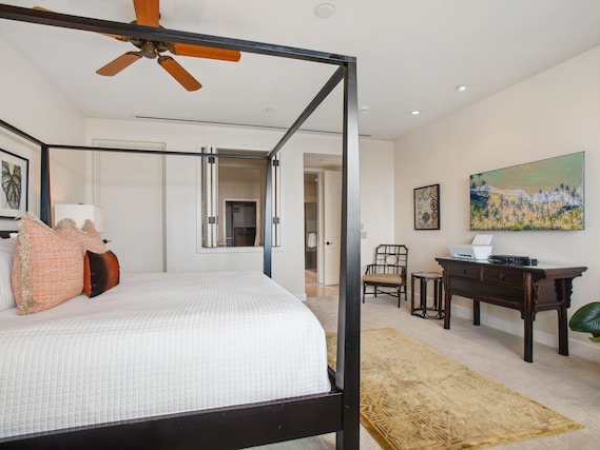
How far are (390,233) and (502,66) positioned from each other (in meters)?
2.88

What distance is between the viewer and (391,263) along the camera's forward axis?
5.06 meters

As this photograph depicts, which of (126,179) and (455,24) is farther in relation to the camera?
(126,179)

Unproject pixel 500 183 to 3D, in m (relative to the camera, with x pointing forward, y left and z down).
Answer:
(3.27, -2.13, -0.44)

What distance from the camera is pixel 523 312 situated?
2555 mm

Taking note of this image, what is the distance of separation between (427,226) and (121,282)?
3.81 m

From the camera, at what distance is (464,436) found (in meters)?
1.57

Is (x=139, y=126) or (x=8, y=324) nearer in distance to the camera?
(x=8, y=324)

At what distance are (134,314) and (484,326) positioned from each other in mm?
3589

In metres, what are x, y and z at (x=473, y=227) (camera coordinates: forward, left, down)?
(3.63, -2.05, 0.03)

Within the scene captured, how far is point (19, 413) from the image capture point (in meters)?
1.03

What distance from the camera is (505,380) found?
7.11 ft

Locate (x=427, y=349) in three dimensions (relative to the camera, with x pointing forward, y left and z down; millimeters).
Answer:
(2747, -1138, 1109)

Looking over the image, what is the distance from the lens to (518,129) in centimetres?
311

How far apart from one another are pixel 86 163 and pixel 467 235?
4.87 m

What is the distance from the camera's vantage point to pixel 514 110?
10.3 feet

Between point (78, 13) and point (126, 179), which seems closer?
point (78, 13)

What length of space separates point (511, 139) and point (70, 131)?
4814 mm

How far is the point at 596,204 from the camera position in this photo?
2.51 metres

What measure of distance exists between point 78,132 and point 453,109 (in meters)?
4.59

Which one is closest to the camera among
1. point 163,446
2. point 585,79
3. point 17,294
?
point 163,446

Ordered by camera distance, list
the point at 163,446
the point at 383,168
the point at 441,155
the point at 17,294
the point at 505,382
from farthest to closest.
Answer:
the point at 383,168, the point at 441,155, the point at 505,382, the point at 17,294, the point at 163,446

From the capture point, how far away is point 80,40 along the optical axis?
2414 millimetres
